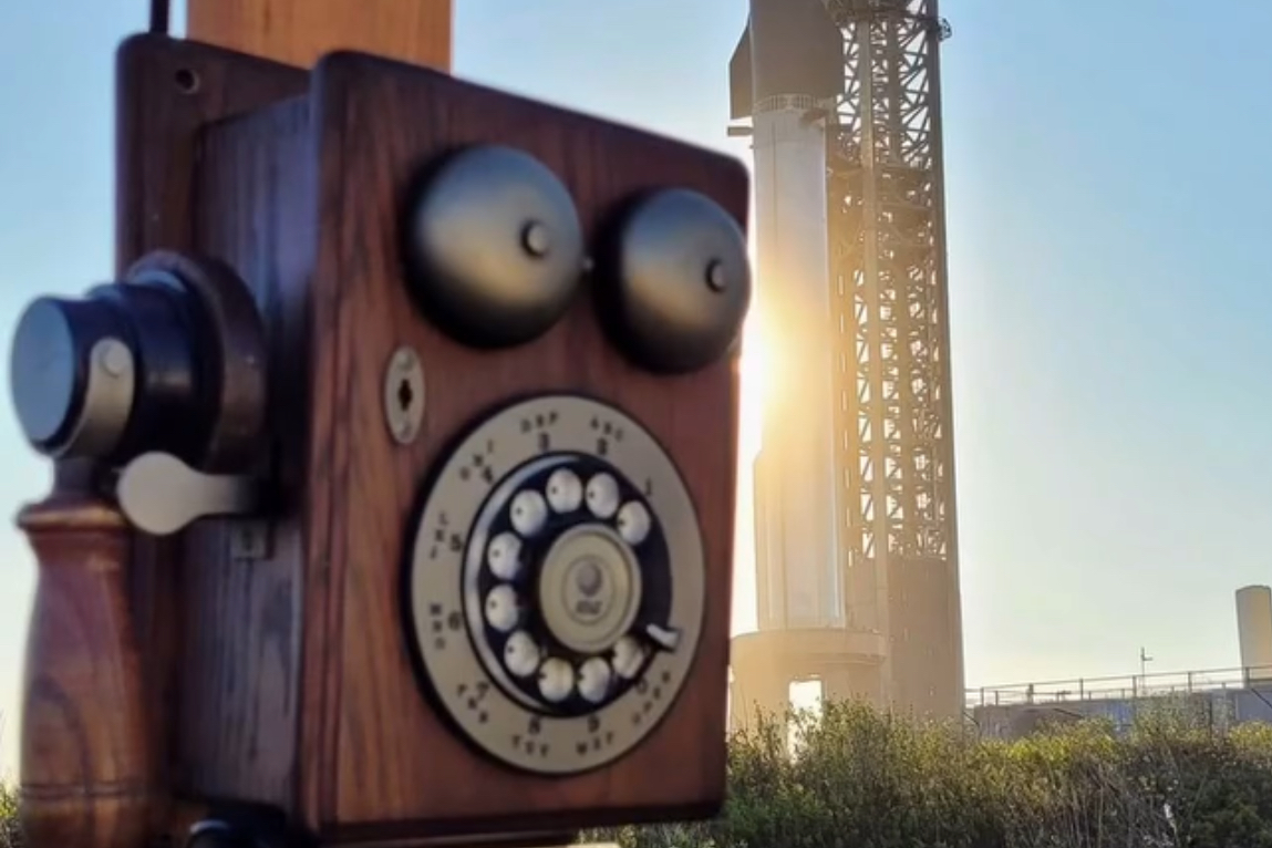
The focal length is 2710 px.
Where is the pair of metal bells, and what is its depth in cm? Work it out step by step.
Position in the image: (543, 262)
Endpoints: (405, 229), (746, 298)
Size in the image = sqrt((746 - 405)**2 + (298 - 229)**2) = 348 px
True size ~ 13.2 cm
Distance from the camera = focal length * true size / size in the image = 2710 * 13.2 / 348 = 102.8 cm
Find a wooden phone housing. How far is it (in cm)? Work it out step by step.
Position in the image: (428, 441)
Endpoints: (386, 63), (495, 836)
Size in the image = sqrt((495 - 386)**2 + (836 - 63)**2) = 781 px
True size ~ 29.3 cm
Distance from the camera = focal length * true size / size in the image = 2710 * 29.3 / 781 = 101.7 cm
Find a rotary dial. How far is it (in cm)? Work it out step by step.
Position in the image: (556, 582)
Endpoints: (554, 772), (559, 397)
Size in the image = sqrt((559 - 554)**2 + (772 - 397)**2) = 375 px
True size ~ 14.0 cm
Distance from the camera = focal length * true size / size in the image = 2710 * 14.0 / 375 = 101.2 cm
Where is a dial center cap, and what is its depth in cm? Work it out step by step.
Position in the image: (589, 589)
Endpoints: (586, 652), (592, 525)
Size in the image = sqrt((592 - 586)**2 + (652 - 525)**2) = 127 px
True size ~ 4.8 cm
Distance from the camera = focal length * true size / size in the image = 2710 * 4.8 / 127 = 102.4 cm
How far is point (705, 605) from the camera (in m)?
1.084
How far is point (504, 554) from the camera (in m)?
1.000
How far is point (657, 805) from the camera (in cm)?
107.1
